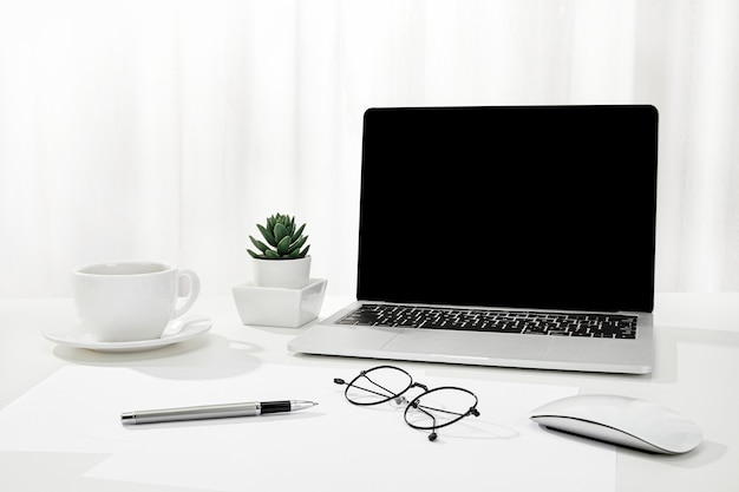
What length does the laptop at column 504, row 240 have (mm)? Number only.
367
What's the depth of the computer mouse at column 621, row 422 in this frame (mm)? Number only.
804
Please work out how wide the laptop at column 504, row 240 is. (Unit: mm) Number only.
249
The computer mouse at column 621, row 422 — how long is it (mm)? Number only.
109
Of the ballpoint pen at column 213, row 412 and the laptop keyboard at column 495, row 321, name the bigger one.
laptop keyboard
